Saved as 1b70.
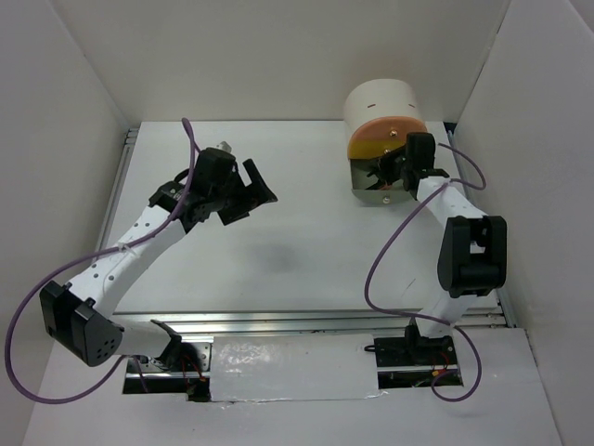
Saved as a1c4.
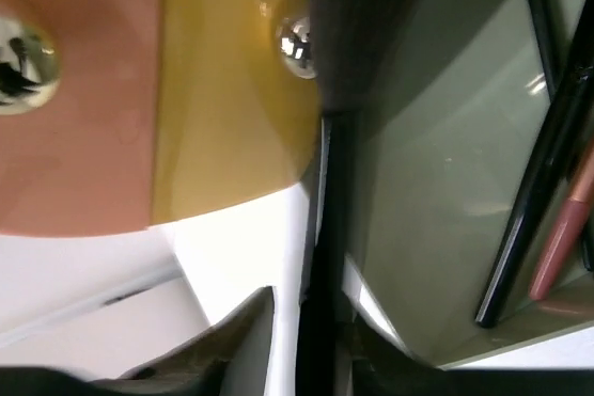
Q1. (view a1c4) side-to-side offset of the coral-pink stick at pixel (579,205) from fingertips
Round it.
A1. Right by 4 inches.

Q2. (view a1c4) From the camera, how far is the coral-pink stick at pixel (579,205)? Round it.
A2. Approximately 7 inches.

